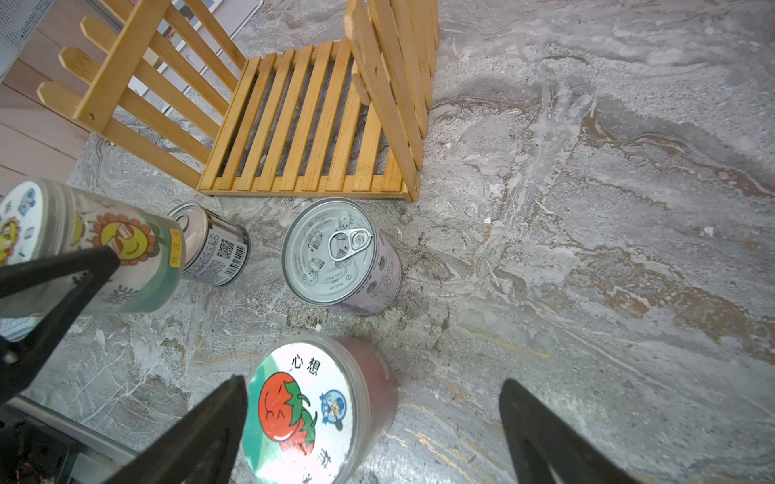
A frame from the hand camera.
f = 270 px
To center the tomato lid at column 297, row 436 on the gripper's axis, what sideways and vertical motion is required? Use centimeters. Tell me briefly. Move the gripper 4.4cm to the left and 7.6cm down.
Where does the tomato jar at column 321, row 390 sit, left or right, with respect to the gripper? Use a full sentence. To center on the tomato jar at column 321, row 390, the arm must translate left.
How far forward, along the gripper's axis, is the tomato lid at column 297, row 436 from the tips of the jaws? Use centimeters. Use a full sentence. Ignoring sideways offset, the tomato lid at column 297, row 436 is ahead of the fingertips along the gripper's axis by 2.9cm.
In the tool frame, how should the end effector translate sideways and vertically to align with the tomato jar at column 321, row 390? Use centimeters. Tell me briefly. It's 3.0cm to the left and 5.7cm down.
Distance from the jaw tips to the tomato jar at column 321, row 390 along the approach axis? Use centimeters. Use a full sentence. Along where the gripper points, the separation between its tips and the tomato jar at column 321, row 390 is 4.2cm.
